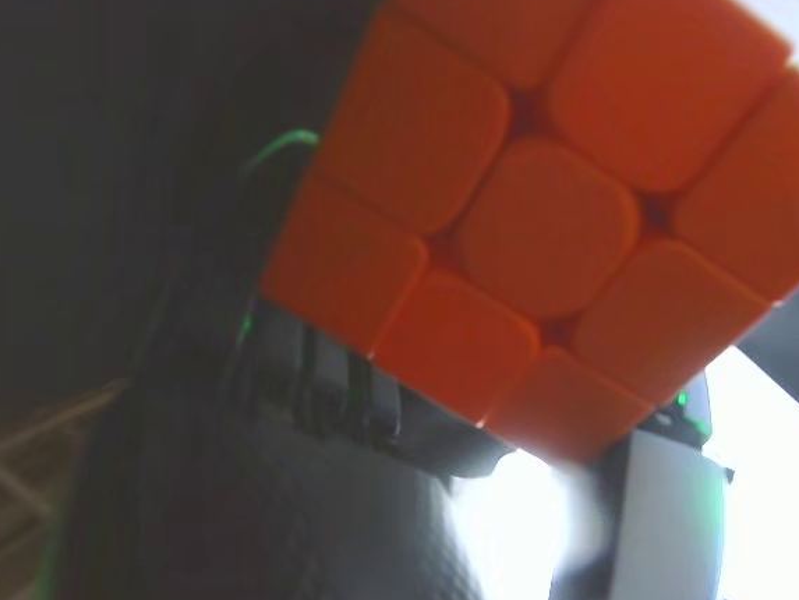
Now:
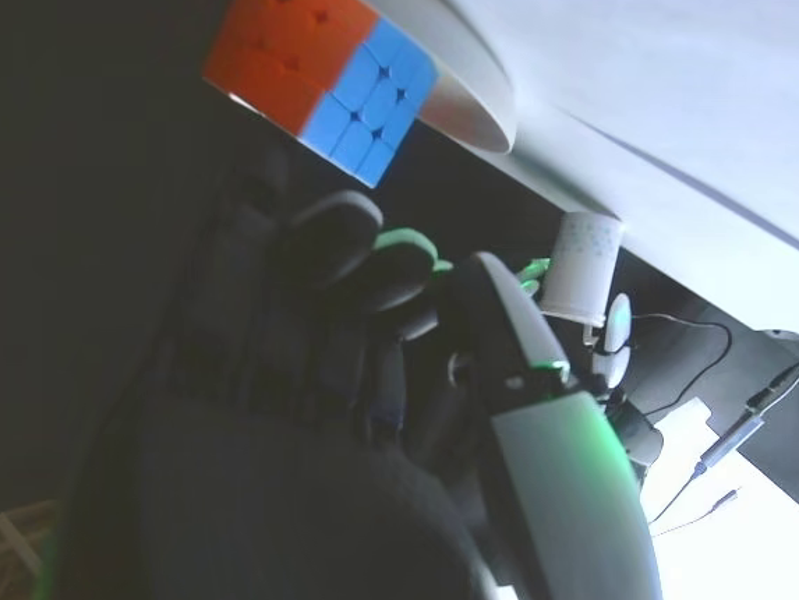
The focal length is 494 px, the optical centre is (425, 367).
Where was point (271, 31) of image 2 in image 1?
out of view
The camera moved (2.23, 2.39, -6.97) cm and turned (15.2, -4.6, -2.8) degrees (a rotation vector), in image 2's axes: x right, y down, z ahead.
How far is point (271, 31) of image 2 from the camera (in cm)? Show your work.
Match in image 1: out of view, so can't triangulate
Estimated depth ≈ 26.6 cm
